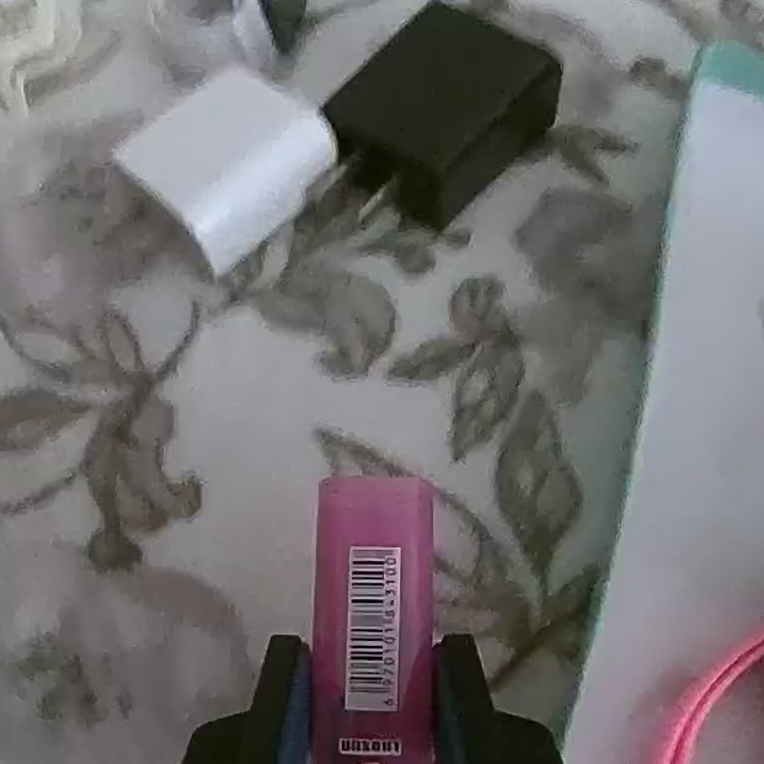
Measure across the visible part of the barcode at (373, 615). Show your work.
Physical size ≈ 2.6 cm
Edge pixels: (371, 709), (375, 547)
Apparent size = sqrt((375 - 371)^2 + (709 - 547)^2) = 162 px
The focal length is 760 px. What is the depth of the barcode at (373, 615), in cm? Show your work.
Depth = focal length * physical size / apparent size = 760 * 2.6 / 162 = 12.2 cm
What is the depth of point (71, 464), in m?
0.169
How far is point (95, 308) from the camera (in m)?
0.183
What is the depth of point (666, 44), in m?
0.202
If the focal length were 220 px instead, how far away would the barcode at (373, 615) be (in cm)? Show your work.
Depth = focal length * physical size / apparent size = 220 * 2.6 / 162 = 3.5 cm
